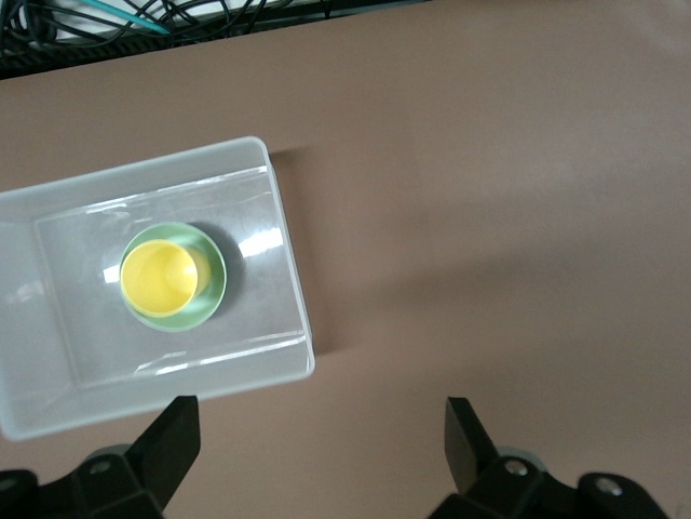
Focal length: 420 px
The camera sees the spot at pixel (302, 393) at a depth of 0.518m.
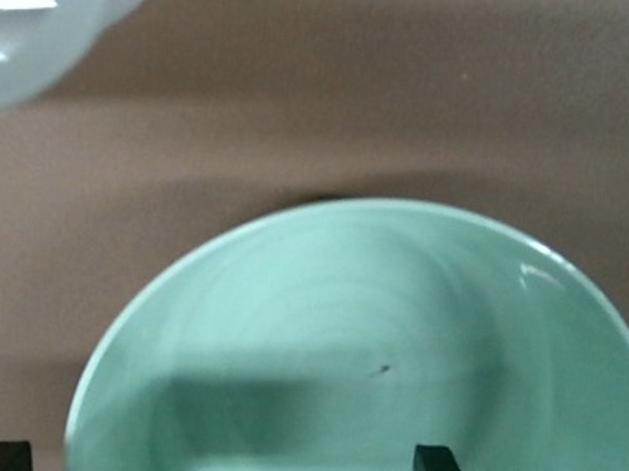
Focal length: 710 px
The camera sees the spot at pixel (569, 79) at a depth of 0.168m.
